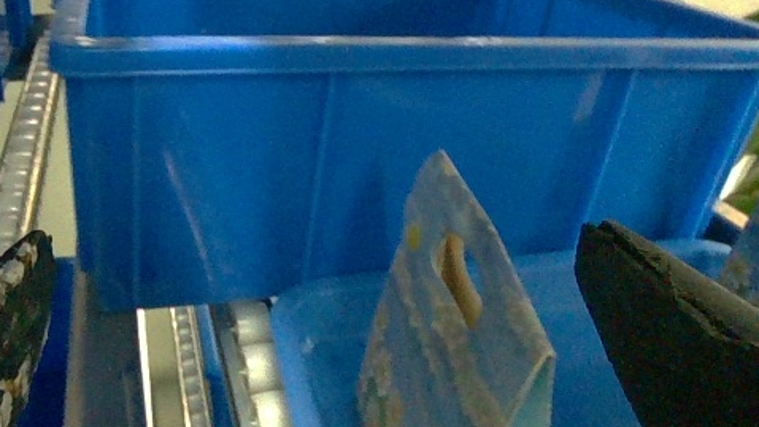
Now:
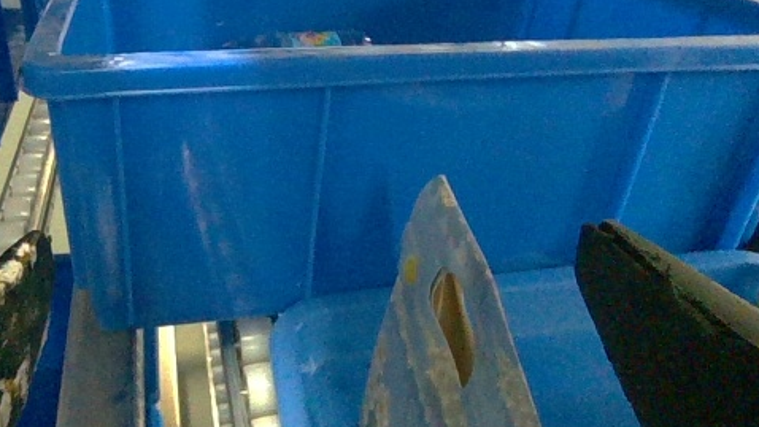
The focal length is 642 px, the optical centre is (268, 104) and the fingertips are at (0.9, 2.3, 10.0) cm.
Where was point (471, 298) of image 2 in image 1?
[474, 252]
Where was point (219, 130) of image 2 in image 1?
[230, 113]
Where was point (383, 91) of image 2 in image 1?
[380, 79]
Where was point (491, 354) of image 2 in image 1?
[498, 294]
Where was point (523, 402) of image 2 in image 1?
[531, 326]
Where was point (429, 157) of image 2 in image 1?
[419, 146]
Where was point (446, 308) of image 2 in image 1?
[448, 269]
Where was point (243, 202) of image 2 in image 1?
[248, 184]
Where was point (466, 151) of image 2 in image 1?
[452, 141]
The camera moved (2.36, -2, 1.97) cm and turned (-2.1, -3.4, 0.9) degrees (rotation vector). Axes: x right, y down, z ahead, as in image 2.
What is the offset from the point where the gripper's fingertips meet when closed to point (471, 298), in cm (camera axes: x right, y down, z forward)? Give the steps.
Match in image 1: (474, 252)
Lens distortion: small
With the camera's turn undone = (474, 252) rotated by (2.1, 3.4, -0.9) degrees = (517, 227)
Parallax in y = 227 − 298 = -71 px
Pixels from centre = 227 − 104 = 123 px
Depth = (focal length × move down − pixels from centre × move ahead) ÷ parallax = (642 × (-2) − 123 × 1.97) ÷ (-71) = (-1284 − 242.31) ÷ (-71) = -1526.31 ÷ (-71) = 21.5 cm
Right of the camera = (x − centre x) × depth ÷ focal length = (471 − 268) × 21.5 ÷ 642 = 6.8 cm
Down from the camera = (y − centre y) × depth ÷ focal length = (298 − 104) × 21.5 ÷ 642 = 6.5 cm
Offset = (right, down, depth) − fingertips = (6.8, 6.5, 21.5) − (0.9, 2.3, 10.0) = (5.9, 4.2, 11.5) cm
Between the fingers? no
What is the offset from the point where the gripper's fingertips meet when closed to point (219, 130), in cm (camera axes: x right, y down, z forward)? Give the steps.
Match in image 1: (230, 113)
Lens distortion: small
With the camera's turn undone = (230, 113) rotated by (2.1, 3.4, -0.9) degrees = (268, 90)
Parallax in x = 268 − 219 = 49 px
Pixels from centre = 268 − 268 = 0 px
Depth = (focal length × move right − pixels from centre × move ahead) ÷ parallax = (642 × 2.36 − 0 × 1.97) ÷ 49 = (1515.12 − 0) ÷ 49 = 1515.12 ÷ 49 = 30.9 cm
Right of the camera = (x − centre x) × depth ÷ focal length = (219 − 268) × 30.9 ÷ 642 = -2.4 cm
Down from the camera = (y − centre y) × depth ÷ focal length = (130 − 104) × 30.9 ÷ 642 = 1.3 cm
Offset = (right, down, depth) − fingertips = (-2.4, 1.3, 30.9) − (0.9, 2.3, 10.0) = (-3.3, -1.0, 20.9) cm
Between the fingers? no
